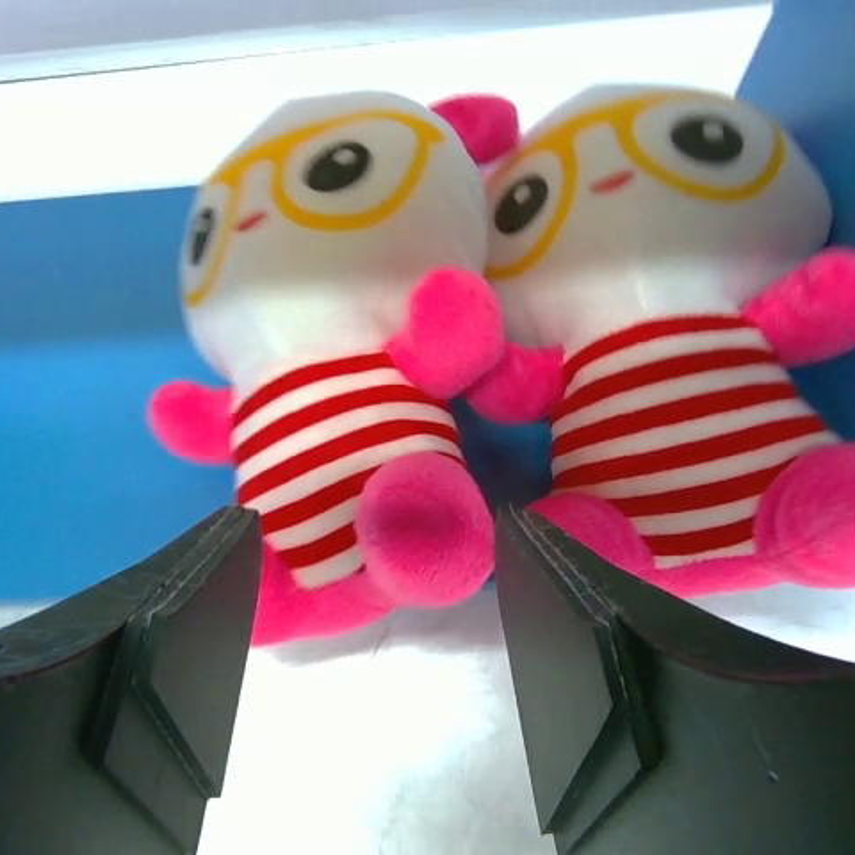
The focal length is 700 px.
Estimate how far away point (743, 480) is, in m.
0.193
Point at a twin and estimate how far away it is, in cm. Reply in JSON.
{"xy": [617, 275], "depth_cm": 21.7}
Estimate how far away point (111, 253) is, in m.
0.331
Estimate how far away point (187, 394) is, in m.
0.241
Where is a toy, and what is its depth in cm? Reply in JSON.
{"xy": [663, 276], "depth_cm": 21.3}
